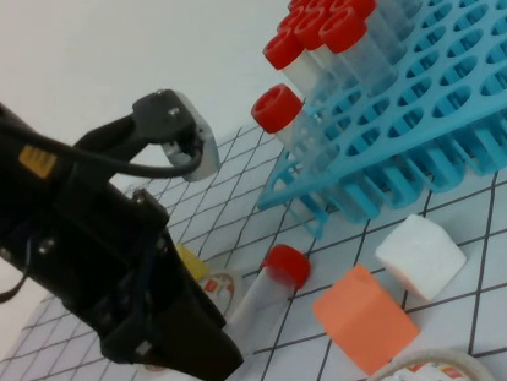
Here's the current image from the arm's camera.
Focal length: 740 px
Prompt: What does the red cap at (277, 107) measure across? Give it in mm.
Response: 28 mm

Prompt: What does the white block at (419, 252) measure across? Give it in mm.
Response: 41 mm

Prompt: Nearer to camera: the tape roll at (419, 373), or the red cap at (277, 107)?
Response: The tape roll

